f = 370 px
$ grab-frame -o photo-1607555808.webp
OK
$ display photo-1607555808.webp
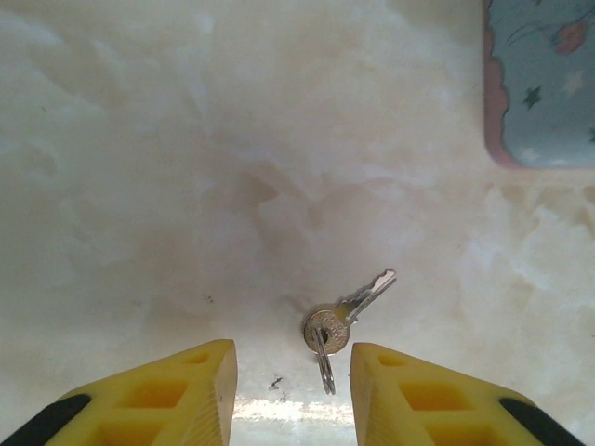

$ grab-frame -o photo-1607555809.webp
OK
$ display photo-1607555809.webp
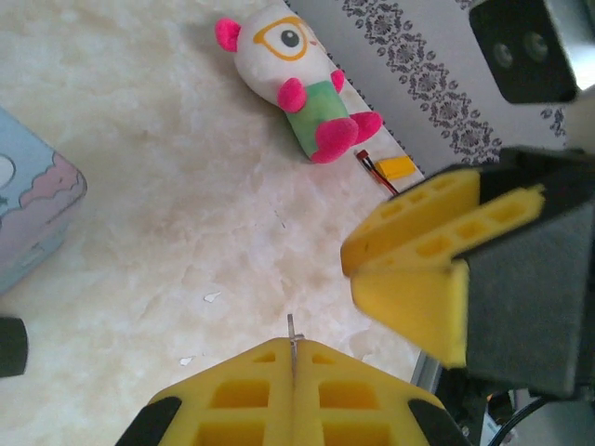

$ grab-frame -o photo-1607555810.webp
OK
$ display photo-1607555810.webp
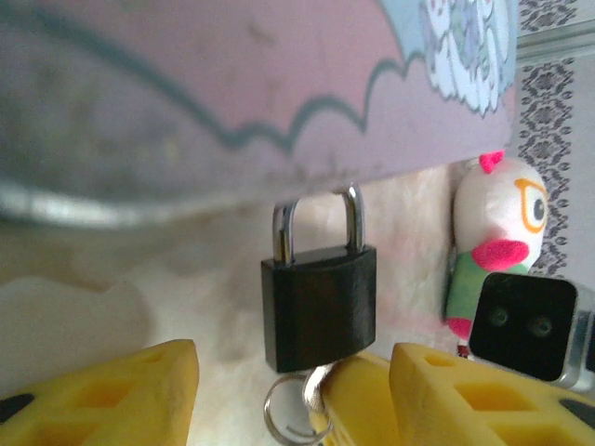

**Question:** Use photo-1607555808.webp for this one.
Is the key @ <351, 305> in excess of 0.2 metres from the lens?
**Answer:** no

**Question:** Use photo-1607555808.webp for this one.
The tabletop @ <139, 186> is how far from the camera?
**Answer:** around 0.116 metres

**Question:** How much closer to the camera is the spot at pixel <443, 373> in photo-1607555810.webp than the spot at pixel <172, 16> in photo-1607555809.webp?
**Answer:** 0.336 metres

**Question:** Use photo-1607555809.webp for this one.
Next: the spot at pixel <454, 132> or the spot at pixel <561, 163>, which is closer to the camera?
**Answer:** the spot at pixel <561, 163>

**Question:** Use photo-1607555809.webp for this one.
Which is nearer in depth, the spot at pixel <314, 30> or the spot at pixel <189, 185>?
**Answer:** the spot at pixel <189, 185>

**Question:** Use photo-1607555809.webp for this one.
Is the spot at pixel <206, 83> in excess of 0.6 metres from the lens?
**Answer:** no

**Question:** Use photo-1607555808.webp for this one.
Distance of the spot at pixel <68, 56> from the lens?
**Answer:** around 0.111 metres

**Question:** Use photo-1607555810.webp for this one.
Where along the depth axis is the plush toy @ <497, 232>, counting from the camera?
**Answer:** around 0.329 metres

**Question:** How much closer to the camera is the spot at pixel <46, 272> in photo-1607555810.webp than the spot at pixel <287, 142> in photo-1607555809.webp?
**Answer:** 0.356 metres

